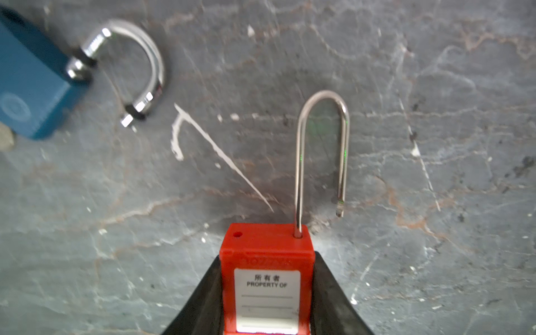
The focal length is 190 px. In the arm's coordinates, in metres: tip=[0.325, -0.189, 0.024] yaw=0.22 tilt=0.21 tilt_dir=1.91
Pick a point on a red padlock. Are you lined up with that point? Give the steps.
Red padlock: pixel (267, 254)
Going straight down, the gripper lands at: (265, 267)
Gap right in the image ≈ 0.001 m
Gap up in the image ≈ 0.021 m
Image right, in the arm's axes = (cos(yaw), sin(yaw)) = (cos(0.22), sin(0.22)) = (0.976, 0.218)
Image up, in the arm's axes = (-sin(yaw), cos(yaw)) = (-0.218, 0.976)
Move = gap right · image right + gap up · image up = 0.001 · (0.976, 0.218) + 0.021 · (-0.218, 0.976) = (-0.004, 0.021) m
Target = tip + move = (0.325, -0.189) + (-0.004, 0.021) = (0.321, -0.168) m
Distance to move = √((-0.004)² + 0.021²) = 0.021 m
Lined up (within 0.02 m)? 0.021 ≥ 0.02, so no
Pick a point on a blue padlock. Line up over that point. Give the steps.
Blue padlock: pixel (45, 79)
Going straight down, the gripper lands at: (265, 267)
Gap right in the image ≈ -0.089 m
Gap up in the image ≈ 0.083 m
Image right, in the arm's axes = (cos(yaw), sin(yaw)) = (cos(0.22), sin(0.22)) = (0.976, 0.218)
Image up, in the arm's axes = (-sin(yaw), cos(yaw)) = (-0.218, 0.976)
Move = gap right · image right + gap up · image up = -0.089 · (0.976, 0.218) + 0.083 · (-0.218, 0.976) = (-0.105, 0.062) m
Target = tip + move = (0.325, -0.189) + (-0.105, 0.062) = (0.220, -0.127) m
Distance to move = √((-0.105)² + 0.062²) = 0.122 m
Already lined up (within 0.02 m)? 0.122 ≥ 0.02, so no
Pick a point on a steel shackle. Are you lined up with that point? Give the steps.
Steel shackle: pixel (82, 60)
Going straight down, the gripper lands at: (265, 267)
Gap right in the image ≈ -0.075 m
Gap up in the image ≈ 0.091 m
Image right, in the arm's axes = (cos(yaw), sin(yaw)) = (cos(0.22), sin(0.22)) = (0.976, 0.218)
Image up, in the arm's axes = (-sin(yaw), cos(yaw)) = (-0.218, 0.976)
Move = gap right · image right + gap up · image up = -0.075 · (0.976, 0.218) + 0.091 · (-0.218, 0.976) = (-0.093, 0.072) m
Target = tip + move = (0.325, -0.189) + (-0.093, 0.072) = (0.232, -0.117) m
Distance to move = √((-0.093)² + 0.072²) = 0.118 m
Lined up (within 0.02 m)? 0.118 ≥ 0.02, so no
